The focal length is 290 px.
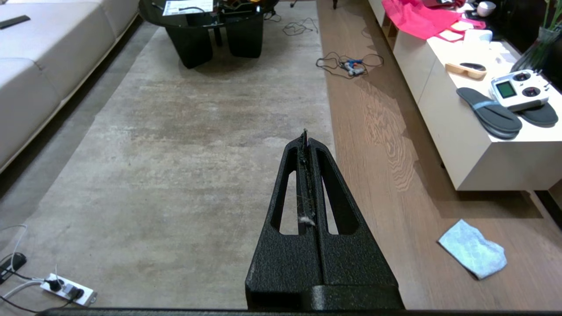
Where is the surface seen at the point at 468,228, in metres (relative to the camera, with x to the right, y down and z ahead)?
(0.779, 0.265, 1.160)

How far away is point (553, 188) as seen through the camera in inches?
48.02

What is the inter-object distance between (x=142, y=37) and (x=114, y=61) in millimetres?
396

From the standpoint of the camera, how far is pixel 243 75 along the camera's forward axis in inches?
78.07

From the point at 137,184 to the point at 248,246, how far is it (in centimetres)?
66.4

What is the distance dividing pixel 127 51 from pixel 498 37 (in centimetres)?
250.7

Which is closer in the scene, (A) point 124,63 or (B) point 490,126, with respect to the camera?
(B) point 490,126

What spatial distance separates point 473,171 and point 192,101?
1.566 meters

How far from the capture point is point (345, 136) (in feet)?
5.141

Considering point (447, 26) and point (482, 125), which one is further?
point (447, 26)

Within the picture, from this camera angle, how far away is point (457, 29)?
1475mm

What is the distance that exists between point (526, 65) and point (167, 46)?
230.9cm

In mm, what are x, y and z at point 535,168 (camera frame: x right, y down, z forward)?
(982, 16, 1075)

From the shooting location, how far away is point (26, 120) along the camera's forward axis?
1.421m

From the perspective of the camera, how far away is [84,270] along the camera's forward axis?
112.9cm

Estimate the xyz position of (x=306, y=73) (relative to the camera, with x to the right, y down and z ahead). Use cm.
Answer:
(17.9, -63.5, 197.6)

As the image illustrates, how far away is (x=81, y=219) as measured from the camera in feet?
4.193

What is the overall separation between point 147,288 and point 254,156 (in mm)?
758

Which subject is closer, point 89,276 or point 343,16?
point 89,276

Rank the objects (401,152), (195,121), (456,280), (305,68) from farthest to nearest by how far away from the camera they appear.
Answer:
1. (305,68)
2. (195,121)
3. (401,152)
4. (456,280)

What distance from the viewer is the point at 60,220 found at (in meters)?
1.275

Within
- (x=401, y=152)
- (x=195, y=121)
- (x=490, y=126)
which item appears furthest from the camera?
(x=195, y=121)

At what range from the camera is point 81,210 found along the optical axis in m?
1.309
